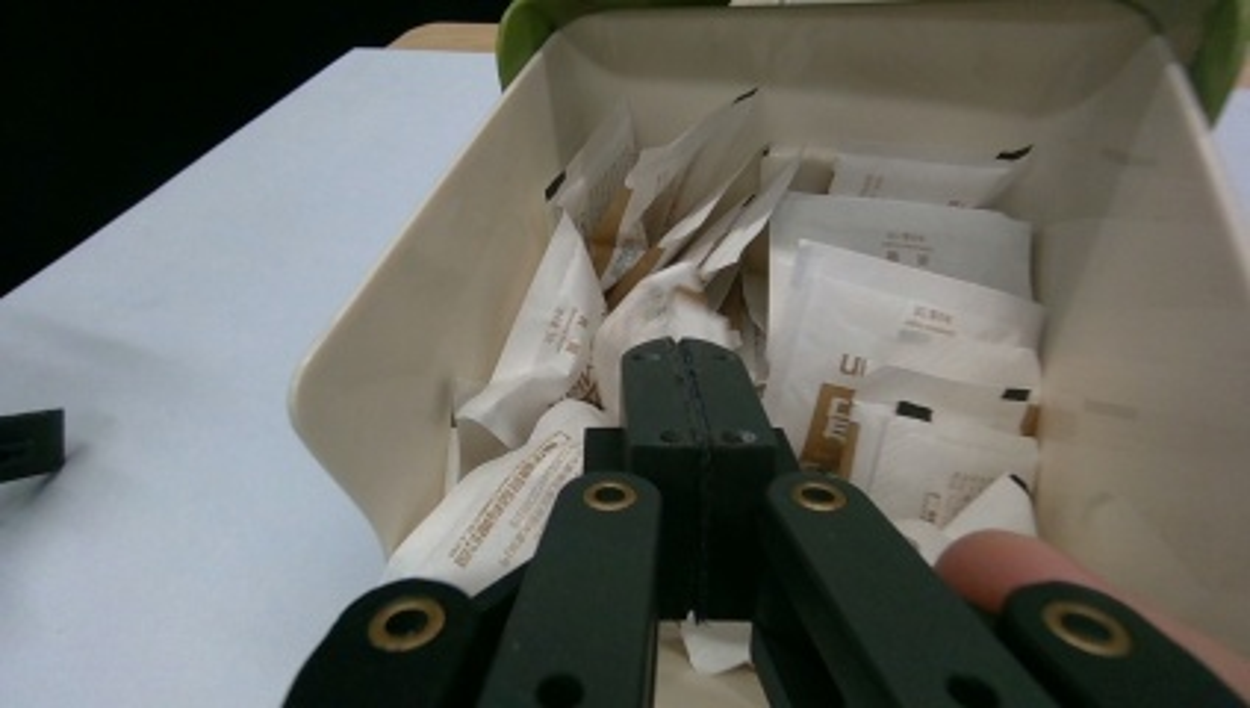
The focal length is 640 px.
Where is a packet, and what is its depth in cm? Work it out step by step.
Position in the image: (927, 175)
Opposite edges: (836, 173), (1012, 177)
Size in the image = √((1012 − 836)² + (177 − 173)²) = 176 px
Actual size ≈ 4.4 cm
Distance = focal length × actual size ÷ size in the image = 640 × 4.4 ÷ 176 = 16.0 cm
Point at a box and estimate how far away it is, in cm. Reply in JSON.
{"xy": [1053, 78], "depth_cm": 14.6}
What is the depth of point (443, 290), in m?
0.136
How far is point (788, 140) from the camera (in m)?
0.175
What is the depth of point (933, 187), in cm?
16.9
